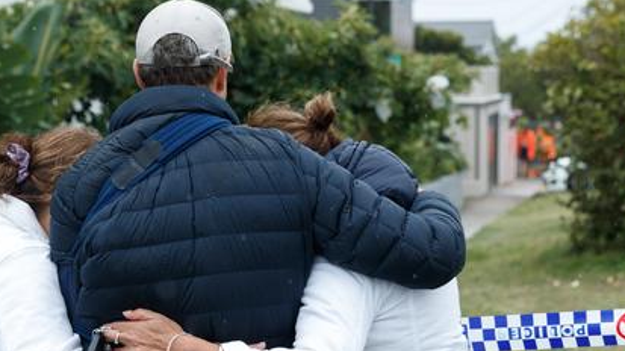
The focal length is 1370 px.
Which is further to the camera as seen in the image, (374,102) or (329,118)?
(374,102)

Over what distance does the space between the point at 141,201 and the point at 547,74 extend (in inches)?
511

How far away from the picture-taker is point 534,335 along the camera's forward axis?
451 centimetres

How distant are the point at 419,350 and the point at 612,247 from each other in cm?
1173

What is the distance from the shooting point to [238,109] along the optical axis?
43.8ft

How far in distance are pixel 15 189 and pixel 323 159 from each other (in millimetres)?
746

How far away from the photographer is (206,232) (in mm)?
2614

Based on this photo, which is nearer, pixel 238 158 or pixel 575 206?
pixel 238 158

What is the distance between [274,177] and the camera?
2679 mm

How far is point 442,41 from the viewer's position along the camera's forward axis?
44732mm

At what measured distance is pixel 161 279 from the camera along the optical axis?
263 cm

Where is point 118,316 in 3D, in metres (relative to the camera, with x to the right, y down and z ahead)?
(-0.38, 0.28, 2.70)

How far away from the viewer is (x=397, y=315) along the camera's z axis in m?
2.89

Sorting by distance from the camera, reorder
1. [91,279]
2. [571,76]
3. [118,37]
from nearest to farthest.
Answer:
[91,279] < [118,37] < [571,76]

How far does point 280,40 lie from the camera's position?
1321cm

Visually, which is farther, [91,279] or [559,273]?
[559,273]

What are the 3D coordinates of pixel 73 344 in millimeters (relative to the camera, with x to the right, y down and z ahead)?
(-487, 344, 2778)

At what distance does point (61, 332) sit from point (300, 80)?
10861 mm

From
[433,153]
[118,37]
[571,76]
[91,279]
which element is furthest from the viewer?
[433,153]

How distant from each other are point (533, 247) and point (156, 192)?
45.7 ft

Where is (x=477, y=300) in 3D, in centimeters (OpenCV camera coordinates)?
(147, 111, 1226)

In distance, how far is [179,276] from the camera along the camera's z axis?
2.62 m

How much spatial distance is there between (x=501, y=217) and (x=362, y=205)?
2170cm
